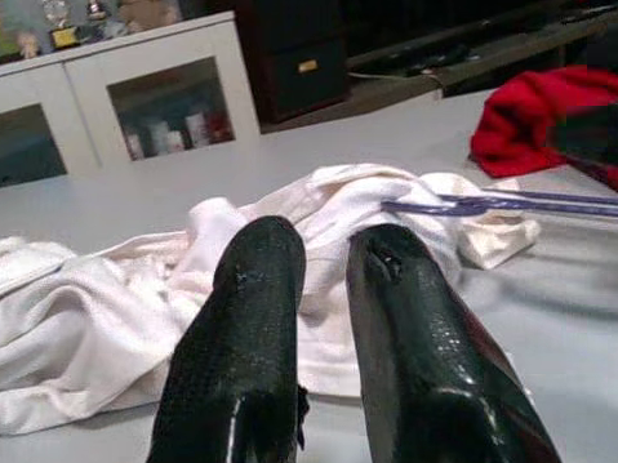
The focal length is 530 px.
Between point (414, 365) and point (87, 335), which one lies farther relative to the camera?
point (87, 335)

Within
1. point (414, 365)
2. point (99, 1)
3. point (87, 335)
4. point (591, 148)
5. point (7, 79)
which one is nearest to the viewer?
point (414, 365)

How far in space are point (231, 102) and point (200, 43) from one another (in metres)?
0.15

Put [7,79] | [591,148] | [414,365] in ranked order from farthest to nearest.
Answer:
[7,79], [591,148], [414,365]

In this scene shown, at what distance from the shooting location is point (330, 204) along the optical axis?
0.30m

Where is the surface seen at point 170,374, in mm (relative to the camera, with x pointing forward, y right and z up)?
(67, -18, -18)

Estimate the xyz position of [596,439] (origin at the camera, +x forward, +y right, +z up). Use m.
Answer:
(0.210, 0.111, -0.080)

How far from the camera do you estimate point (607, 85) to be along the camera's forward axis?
48.0 cm

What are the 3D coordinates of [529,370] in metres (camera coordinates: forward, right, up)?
(0.251, 0.102, -0.065)

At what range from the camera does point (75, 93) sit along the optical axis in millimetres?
1032

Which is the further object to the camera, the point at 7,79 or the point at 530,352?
the point at 7,79

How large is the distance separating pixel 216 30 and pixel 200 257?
959mm

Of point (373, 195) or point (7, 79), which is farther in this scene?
point (7, 79)

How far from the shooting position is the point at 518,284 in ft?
1.04

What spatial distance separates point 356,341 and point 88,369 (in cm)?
19.8

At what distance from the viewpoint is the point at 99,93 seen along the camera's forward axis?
3.466ft

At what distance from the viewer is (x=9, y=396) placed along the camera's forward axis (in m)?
0.27

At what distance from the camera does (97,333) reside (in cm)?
24.1

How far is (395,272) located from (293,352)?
0.02 meters

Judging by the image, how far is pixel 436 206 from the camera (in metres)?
0.26

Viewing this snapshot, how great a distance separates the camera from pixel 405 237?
8.9 cm

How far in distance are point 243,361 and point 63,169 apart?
1158 millimetres

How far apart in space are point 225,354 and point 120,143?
1141 millimetres
